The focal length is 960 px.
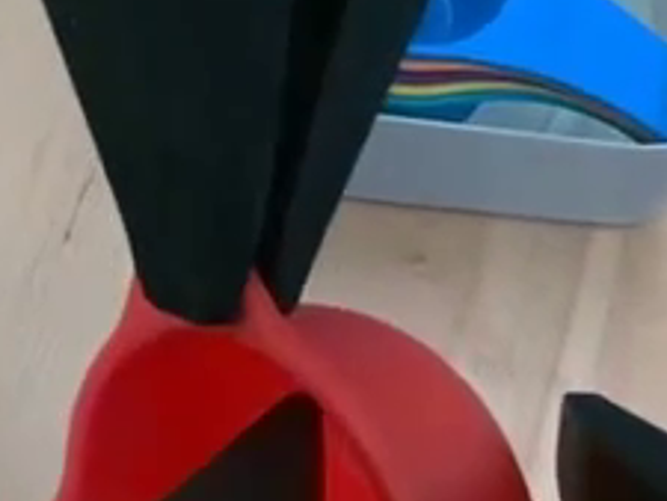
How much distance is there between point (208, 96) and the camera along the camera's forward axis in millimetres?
84

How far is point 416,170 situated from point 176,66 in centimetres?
20.5

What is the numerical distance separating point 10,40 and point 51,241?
0.238ft

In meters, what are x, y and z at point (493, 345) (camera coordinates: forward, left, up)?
(0.299, -0.050, -0.030)

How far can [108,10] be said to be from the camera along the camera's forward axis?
0.084 m

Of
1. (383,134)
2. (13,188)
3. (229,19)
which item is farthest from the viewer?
(13,188)

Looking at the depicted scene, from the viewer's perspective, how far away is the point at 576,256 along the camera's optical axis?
31.8cm

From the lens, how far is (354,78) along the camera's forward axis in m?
0.092

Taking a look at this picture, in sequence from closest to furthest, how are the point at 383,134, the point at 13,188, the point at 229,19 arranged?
the point at 229,19
the point at 383,134
the point at 13,188

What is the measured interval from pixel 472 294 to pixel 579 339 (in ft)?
0.122

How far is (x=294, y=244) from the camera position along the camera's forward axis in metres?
0.096

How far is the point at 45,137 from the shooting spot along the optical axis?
0.986 feet

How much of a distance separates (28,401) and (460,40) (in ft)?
0.504

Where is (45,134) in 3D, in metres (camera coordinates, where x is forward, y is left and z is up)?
(0.301, 0.089, 0.036)

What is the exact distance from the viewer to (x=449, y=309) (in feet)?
0.989

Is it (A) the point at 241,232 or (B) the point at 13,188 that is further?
(B) the point at 13,188

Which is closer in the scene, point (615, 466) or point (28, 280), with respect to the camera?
point (615, 466)

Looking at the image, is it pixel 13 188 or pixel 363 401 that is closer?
pixel 363 401

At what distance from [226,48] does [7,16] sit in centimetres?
26.1

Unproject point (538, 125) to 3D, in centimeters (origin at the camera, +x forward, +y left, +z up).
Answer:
(28.7, -6.1, 3.7)

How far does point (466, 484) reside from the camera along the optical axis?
0.094 meters

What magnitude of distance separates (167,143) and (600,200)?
0.774 ft

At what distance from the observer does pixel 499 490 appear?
0.097 m
